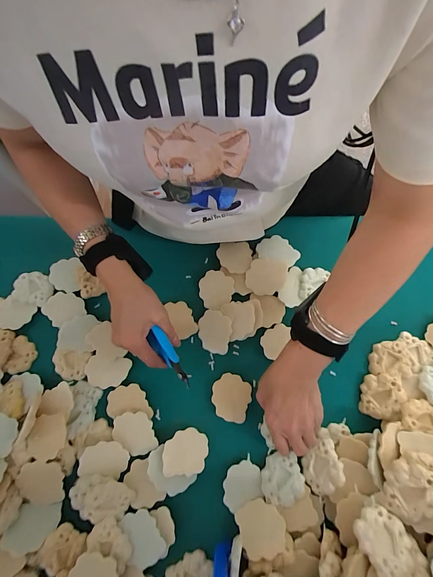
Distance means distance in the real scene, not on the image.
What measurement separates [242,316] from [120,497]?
0.951 feet

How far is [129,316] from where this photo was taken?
337mm

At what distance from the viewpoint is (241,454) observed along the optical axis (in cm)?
40.7

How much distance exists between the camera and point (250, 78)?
6.32 inches

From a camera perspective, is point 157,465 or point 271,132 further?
point 157,465

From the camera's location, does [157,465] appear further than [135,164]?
Yes

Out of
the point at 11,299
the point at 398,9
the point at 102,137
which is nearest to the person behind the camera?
the point at 398,9

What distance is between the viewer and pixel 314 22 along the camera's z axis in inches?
5.51

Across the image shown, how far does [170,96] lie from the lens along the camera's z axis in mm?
174

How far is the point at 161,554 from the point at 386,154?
51.1 cm

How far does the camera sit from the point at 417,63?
173 millimetres

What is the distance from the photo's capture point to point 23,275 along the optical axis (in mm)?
469

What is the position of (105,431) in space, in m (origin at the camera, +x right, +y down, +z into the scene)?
(-0.161, 0.208, 0.418)

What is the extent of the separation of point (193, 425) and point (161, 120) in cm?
38.5

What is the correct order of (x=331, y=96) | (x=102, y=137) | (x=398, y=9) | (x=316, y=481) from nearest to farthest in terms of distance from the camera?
1. (x=398, y=9)
2. (x=331, y=96)
3. (x=102, y=137)
4. (x=316, y=481)

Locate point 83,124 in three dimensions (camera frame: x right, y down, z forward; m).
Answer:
(-0.089, -0.109, 0.191)

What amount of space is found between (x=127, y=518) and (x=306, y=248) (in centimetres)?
46.7

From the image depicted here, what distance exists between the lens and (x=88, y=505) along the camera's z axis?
14.81 inches

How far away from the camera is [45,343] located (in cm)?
44.6

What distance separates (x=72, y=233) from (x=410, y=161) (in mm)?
352

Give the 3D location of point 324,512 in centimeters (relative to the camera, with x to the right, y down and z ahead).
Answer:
(14.1, 29.5, 37.8)

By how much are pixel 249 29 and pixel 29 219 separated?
2.498 feet

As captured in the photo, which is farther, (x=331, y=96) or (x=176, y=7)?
(x=331, y=96)
